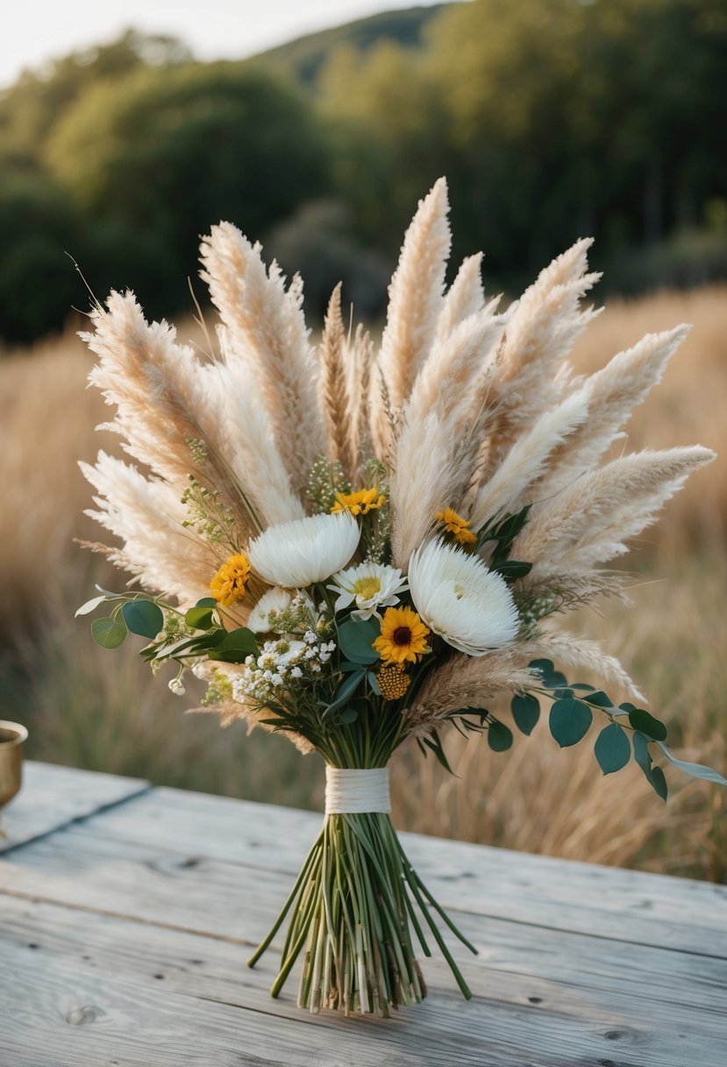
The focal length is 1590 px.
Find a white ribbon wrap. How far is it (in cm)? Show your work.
Location: (356, 791)
Opposite edges: (325, 791), (388, 790)
Span in the image = sqrt((388 - 325)^2 + (791 - 790)^2) = 63 px
Actual span ≈ 4.9 cm
Depth = focal length * actual span / span in the image = 1590 * 4.9 / 63 = 123.7 cm
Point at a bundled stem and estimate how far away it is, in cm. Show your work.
Location: (359, 921)
Opposite edges: (356, 814), (360, 1013)
Span in the image = sqrt((360 - 356)^2 + (1013 - 814)^2) = 199 px
Actual span ≈ 15.4 cm
Depth = focal length * actual span / span in the image = 1590 * 15.4 / 199 = 123.0 cm
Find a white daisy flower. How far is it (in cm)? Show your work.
Location: (461, 598)
Opposite edges: (416, 551), (506, 643)
Span in the image = sqrt((506 - 416)^2 + (643 - 551)^2) = 129 px
Actual span ≈ 9.2 cm
Depth = focal length * actual span / span in the image = 1590 * 9.2 / 129 = 113.4 cm
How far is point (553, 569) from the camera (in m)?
1.218
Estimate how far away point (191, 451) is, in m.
1.196
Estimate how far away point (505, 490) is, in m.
1.185
